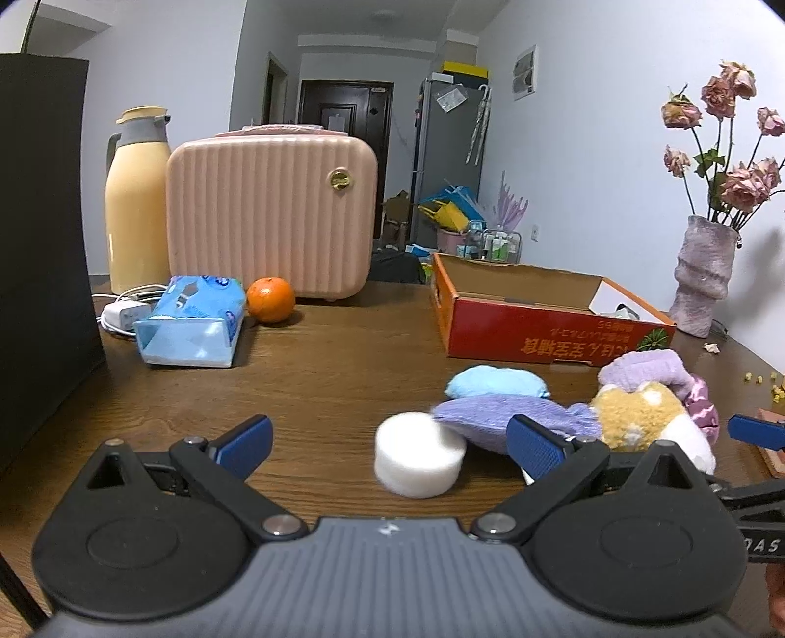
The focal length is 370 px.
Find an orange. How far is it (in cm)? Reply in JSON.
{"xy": [270, 299], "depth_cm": 42.3}
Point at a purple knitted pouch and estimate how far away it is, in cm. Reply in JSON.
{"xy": [495, 417], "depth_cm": 21.6}
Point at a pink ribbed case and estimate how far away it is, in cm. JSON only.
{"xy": [270, 216], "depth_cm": 45.3}
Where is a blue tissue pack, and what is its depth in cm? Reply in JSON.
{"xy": [191, 319], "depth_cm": 31.2}
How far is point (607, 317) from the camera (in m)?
0.38
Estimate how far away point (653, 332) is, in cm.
38.7
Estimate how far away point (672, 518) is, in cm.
4.8
